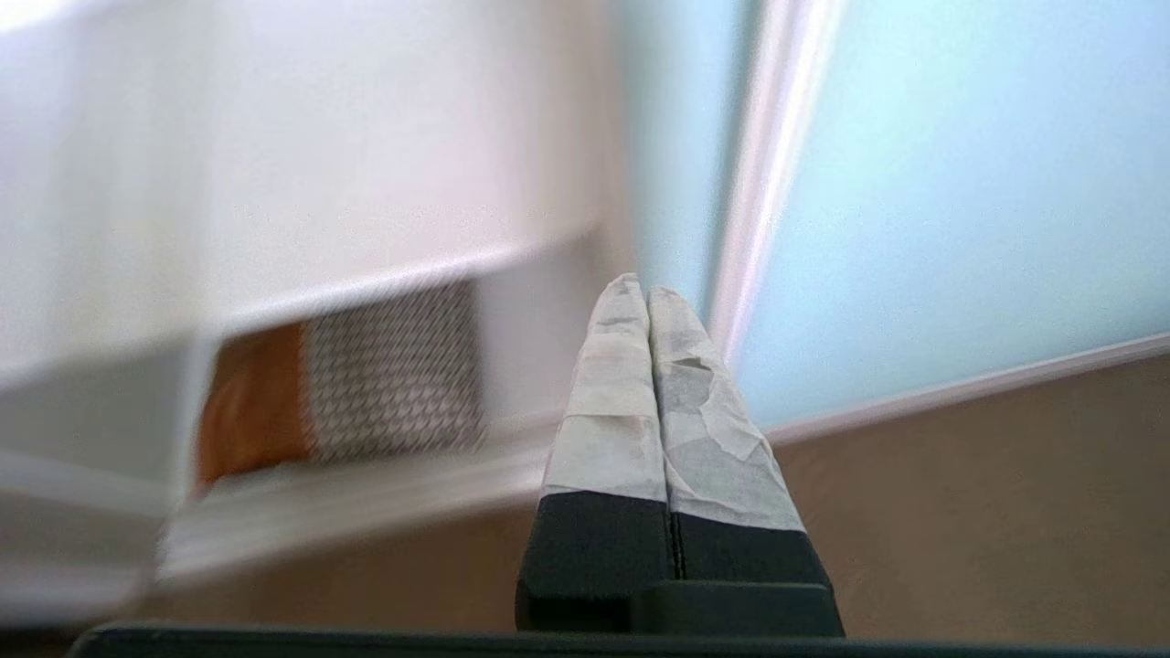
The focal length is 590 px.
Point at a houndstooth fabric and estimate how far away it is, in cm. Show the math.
Position in the image: (391, 350)
Edge pixels: (305, 382), (478, 363)
Size in the image = √((478 − 305)² + (382 − 363)²) = 174 px
True size ≈ 23.9 cm
Distance from the camera = focal length × true size / size in the image = 590 × 23.9 / 174 = 81.0 cm
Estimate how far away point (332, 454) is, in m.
0.81
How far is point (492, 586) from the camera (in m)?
0.88
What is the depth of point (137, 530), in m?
0.83
